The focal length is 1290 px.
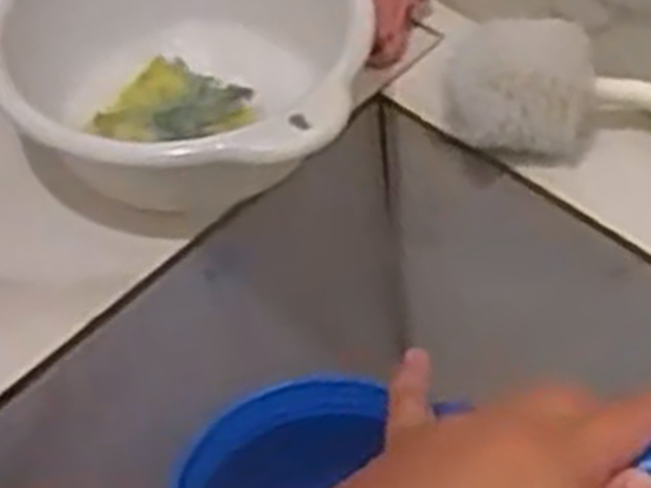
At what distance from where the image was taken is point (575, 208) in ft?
2.30

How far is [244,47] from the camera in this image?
31.07 inches

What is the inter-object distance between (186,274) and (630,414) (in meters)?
0.31

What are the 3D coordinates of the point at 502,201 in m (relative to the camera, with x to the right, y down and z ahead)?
(0.101, -0.024, 0.734)

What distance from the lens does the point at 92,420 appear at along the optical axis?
0.72 metres

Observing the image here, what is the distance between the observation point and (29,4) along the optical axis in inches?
30.99

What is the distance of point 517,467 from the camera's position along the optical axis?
0.43 metres

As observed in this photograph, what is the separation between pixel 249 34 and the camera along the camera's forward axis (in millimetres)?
783

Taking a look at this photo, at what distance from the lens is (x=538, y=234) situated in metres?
0.73

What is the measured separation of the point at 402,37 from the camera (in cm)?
77.2

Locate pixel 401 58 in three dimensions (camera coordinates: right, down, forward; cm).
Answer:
(4.5, -11.0, 77.2)

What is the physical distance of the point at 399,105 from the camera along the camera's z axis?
0.75 m

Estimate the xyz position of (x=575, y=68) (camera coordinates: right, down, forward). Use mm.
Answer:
(135, -94, 696)
